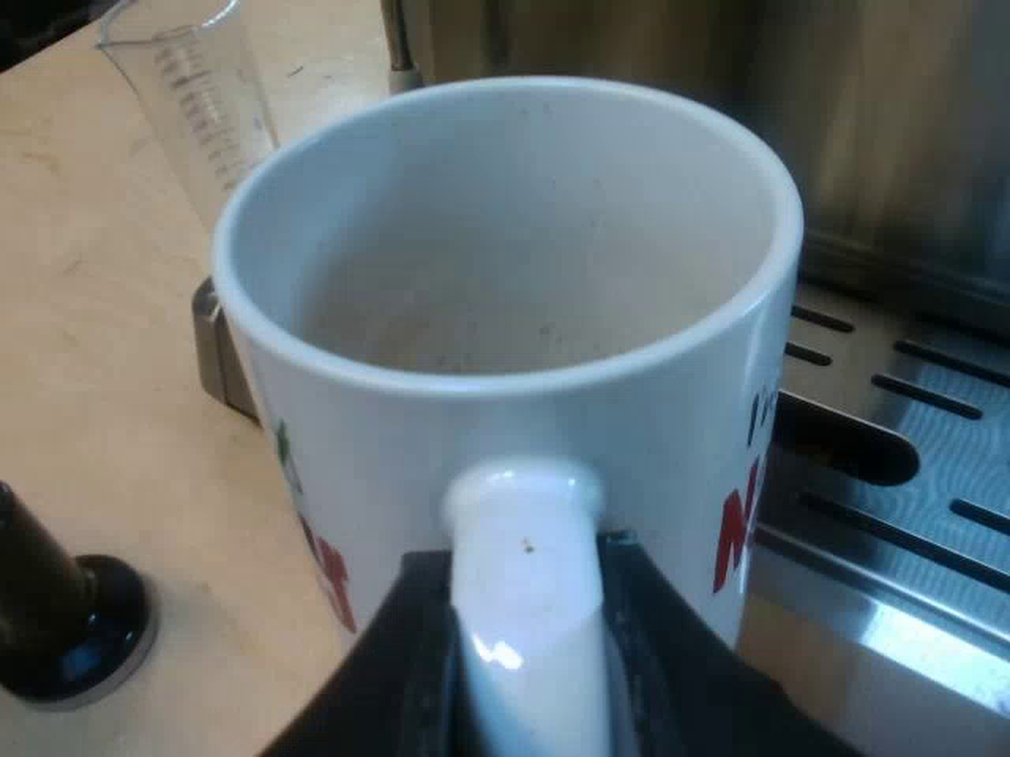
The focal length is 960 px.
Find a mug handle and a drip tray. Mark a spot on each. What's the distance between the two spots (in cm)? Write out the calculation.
Mug handle: at (521, 513), depth ≈ 10.6 cm
Drip tray: at (881, 536), depth ≈ 23.7 cm
Offset across the image ≈ 9.1 cm
Depth offset = 23.7 - 10.6 = 13.1 cm
Distance = √(offset across the image² + depth offset²) = √(9.1² + 13.1²) = 16.0 cm
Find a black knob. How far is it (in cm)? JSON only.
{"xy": [79, 623], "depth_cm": 29.4}
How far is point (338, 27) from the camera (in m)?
0.592
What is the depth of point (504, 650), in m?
0.092
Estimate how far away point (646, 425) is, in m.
0.115
